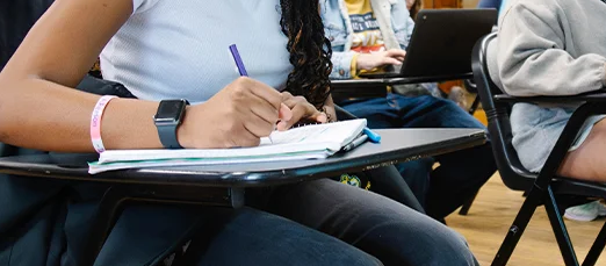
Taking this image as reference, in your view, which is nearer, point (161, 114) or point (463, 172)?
point (161, 114)

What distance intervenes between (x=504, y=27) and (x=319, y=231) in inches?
45.0

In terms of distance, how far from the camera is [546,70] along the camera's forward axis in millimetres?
1977

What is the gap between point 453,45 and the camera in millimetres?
2724

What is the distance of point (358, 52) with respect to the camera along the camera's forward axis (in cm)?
307

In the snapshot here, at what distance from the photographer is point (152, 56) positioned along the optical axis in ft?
3.98

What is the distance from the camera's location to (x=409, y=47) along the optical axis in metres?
2.61

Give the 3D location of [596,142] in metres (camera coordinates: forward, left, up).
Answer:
(2.01, -0.65, -0.02)

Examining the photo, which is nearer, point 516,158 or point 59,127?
point 59,127

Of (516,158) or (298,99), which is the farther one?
(516,158)

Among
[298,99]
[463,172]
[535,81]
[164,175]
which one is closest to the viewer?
[164,175]

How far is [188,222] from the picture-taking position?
3.48ft

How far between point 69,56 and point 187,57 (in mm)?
190

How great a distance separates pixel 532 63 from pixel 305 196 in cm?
90

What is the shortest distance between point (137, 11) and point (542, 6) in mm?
1200

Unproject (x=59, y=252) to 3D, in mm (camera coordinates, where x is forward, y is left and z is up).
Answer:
(1151, 285, -140)

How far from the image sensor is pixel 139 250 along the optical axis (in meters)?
1.05

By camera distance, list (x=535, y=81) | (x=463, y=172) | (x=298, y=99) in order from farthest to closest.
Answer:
(x=463, y=172), (x=535, y=81), (x=298, y=99)

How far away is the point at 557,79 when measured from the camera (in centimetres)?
195

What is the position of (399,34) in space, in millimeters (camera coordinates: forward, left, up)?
(3600, -380, 386)

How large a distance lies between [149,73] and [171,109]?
0.79 feet

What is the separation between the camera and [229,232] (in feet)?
3.65

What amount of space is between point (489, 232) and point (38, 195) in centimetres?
256
